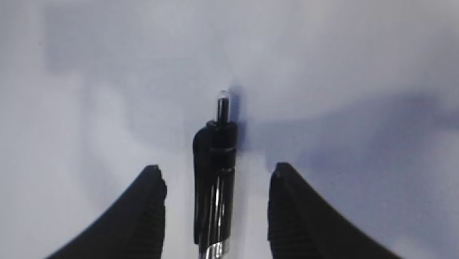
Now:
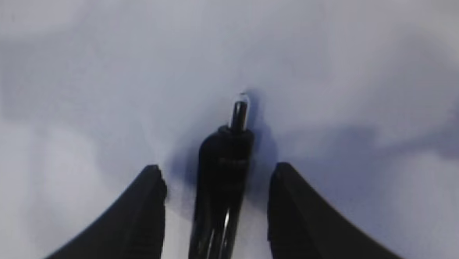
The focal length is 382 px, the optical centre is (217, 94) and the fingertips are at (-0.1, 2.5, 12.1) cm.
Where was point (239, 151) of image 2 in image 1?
[226, 140]
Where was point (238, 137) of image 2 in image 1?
[224, 128]
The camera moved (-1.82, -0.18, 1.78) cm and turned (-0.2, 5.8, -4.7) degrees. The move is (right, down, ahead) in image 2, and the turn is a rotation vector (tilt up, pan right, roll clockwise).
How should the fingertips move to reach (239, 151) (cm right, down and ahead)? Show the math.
In image 1: (226, 140)
Lens distortion: small
With the camera's turn undone = (226, 140) rotated by (0.2, -5.8, 4.7) degrees = (184, 138)
Disparity in x = 184 − 239 = -55 px
Pixels from centre = 184 − 217 = -33 px
Depth = (focal length × move right − pixels from centre × move ahead) ÷ disparity = (382 × (-1.82) − (-33) × 1.78) ÷ (-55) = (-695.24 − (-58.74)) ÷ (-55) = -636.5 ÷ (-55) = 11.6 cm
Right of the camera = (x − centre x) × depth ÷ focal length = (239 − 217) × 11.6 ÷ 382 = 0.7 cm
Down from the camera = (y − centre y) × depth ÷ focal length = (151 − 94) × 11.6 ÷ 382 = 1.7 cm
Offset = (right, down, depth) − fingertips = (0.7, 1.7, 11.6) − (-0.1, 2.5, 12.1) = (0.8, -0.8, -0.5) cm
Is that point where the fingertips would close? yes
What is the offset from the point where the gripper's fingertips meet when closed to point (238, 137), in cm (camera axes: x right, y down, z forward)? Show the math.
In image 1: (224, 128)
Lens distortion: small
With the camera's turn undone = (224, 128) rotated by (0.2, -5.8, 4.7) degrees = (183, 126)
Disparity in x = 183 − 238 = -55 px
Pixels from centre = 183 − 217 = -34 px
Depth = (focal length × move right − pixels from centre × move ahead) ÷ disparity = (382 × (-1.82) − (-34) × 1.78) ÷ (-55) = (-695.24 − (-60.52)) ÷ (-55) = -634.72 ÷ (-55) = 11.5 cm
Right of the camera = (x − centre x) × depth ÷ focal length = (238 − 217) × 11.5 ÷ 382 = 0.6 cm
Down from the camera = (y − centre y) × depth ÷ focal length = (137 − 94) × 11.5 ÷ 382 = 1.3 cm
Offset = (right, down, depth) − fingertips = (0.6, 1.3, 11.5) − (-0.1, 2.5, 12.1) = (0.7, -1.2, -0.6) cm
Is that point where the fingertips would close? maybe
